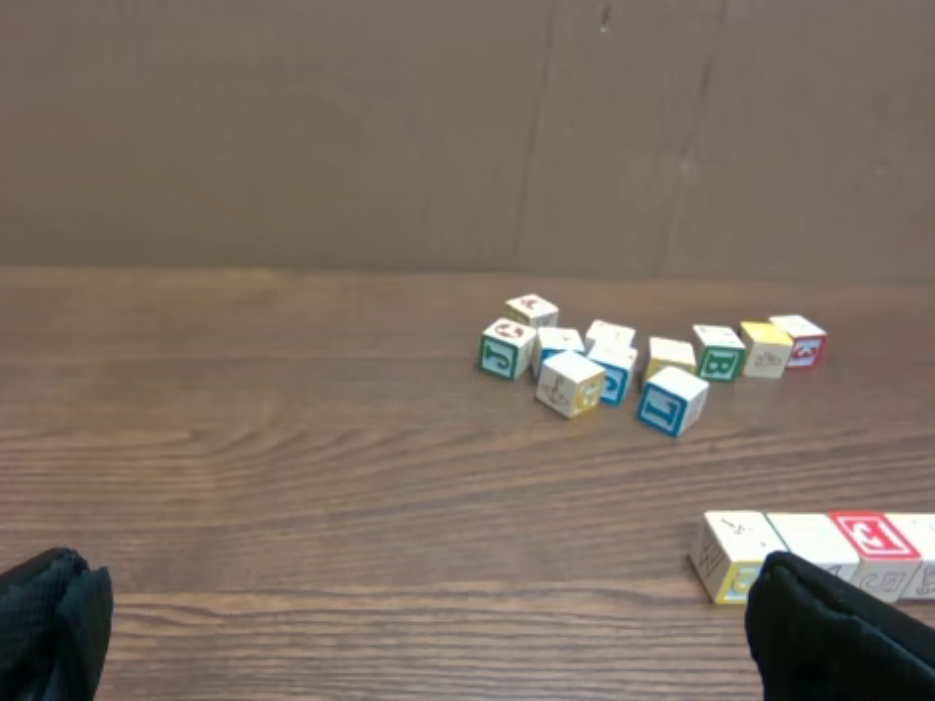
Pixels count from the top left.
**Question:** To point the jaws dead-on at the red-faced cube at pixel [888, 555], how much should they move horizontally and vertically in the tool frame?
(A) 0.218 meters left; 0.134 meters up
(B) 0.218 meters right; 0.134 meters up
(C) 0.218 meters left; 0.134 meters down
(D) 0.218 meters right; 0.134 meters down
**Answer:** D

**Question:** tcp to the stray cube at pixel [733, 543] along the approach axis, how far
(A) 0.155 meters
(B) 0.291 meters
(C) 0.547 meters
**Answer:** A

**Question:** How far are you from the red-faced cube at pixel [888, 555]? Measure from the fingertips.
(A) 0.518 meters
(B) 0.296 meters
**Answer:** B

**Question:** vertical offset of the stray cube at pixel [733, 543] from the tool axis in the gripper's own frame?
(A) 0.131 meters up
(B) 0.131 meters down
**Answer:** B

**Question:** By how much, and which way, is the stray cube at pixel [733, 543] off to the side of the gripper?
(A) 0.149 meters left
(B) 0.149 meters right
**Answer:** B

